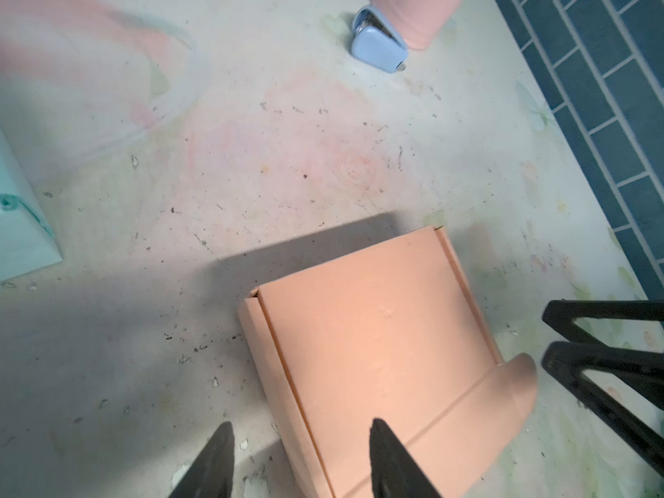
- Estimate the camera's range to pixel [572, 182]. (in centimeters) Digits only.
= 47
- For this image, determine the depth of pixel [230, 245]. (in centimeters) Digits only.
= 18
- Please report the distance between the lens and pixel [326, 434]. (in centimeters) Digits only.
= 13
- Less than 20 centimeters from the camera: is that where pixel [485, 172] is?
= Nope
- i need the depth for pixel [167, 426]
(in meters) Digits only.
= 0.13
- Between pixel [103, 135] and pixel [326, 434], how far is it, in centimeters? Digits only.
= 21
